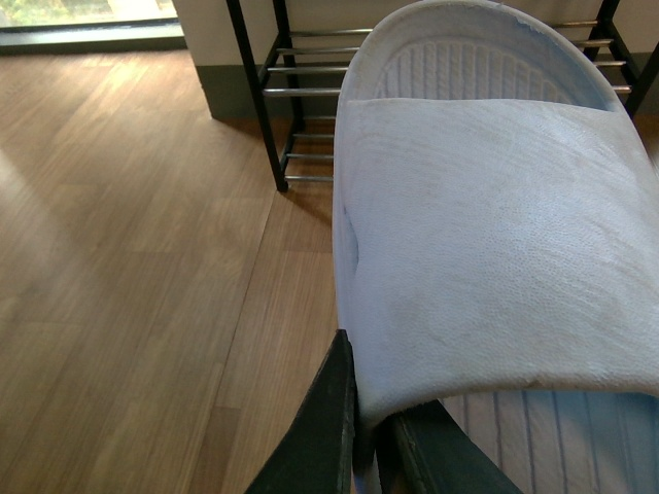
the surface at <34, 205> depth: 829 millimetres
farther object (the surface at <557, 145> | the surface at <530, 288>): the surface at <557, 145>
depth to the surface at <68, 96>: 1112 millimetres
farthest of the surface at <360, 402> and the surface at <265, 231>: the surface at <265, 231>
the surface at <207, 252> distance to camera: 707 millimetres
